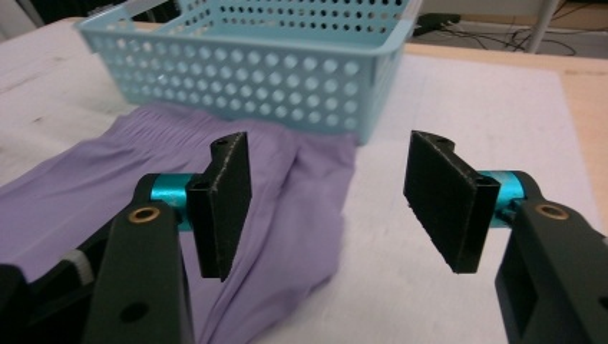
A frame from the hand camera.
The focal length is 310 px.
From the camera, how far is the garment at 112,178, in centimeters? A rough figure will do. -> 24 cm
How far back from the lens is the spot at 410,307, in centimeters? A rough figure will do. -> 16 cm
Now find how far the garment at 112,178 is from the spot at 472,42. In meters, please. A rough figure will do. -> 2.13 m
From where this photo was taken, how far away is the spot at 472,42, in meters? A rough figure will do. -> 1.85 m
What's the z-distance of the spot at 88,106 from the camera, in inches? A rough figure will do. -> 13 in
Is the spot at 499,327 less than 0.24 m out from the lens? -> yes
